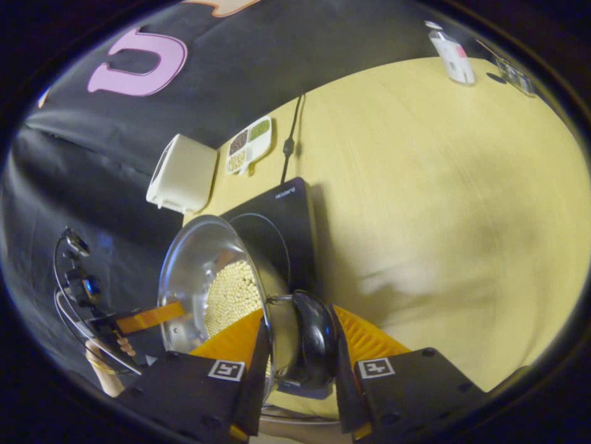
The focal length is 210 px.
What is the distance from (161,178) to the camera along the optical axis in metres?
0.401

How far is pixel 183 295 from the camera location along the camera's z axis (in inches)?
10.97

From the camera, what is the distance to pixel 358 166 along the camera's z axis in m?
0.286

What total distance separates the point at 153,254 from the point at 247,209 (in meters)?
0.601

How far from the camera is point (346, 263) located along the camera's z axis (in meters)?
0.257

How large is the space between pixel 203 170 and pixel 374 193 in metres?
0.467

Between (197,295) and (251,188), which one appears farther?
(251,188)

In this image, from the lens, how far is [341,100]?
345 mm

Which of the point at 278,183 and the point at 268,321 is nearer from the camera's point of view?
the point at 268,321

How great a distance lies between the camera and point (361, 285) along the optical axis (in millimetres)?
235

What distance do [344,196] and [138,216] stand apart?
780mm

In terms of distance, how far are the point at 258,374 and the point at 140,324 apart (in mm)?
256

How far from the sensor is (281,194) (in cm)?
29.0

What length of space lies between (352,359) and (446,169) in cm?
26.5

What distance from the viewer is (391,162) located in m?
0.254

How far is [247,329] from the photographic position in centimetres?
10.6

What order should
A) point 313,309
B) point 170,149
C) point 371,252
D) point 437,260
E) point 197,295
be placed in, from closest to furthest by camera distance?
point 313,309 < point 437,260 < point 371,252 < point 197,295 < point 170,149

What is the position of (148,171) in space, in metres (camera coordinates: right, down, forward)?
(-0.592, -0.238, 0.625)

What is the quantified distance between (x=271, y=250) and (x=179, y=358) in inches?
8.57

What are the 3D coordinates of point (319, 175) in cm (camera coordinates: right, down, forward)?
(4.0, -8.9, 32.6)

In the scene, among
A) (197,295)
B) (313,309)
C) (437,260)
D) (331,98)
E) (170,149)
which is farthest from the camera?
(170,149)

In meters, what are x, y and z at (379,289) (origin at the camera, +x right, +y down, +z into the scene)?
(0.103, 0.093, 0.219)

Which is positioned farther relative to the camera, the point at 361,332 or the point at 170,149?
the point at 170,149
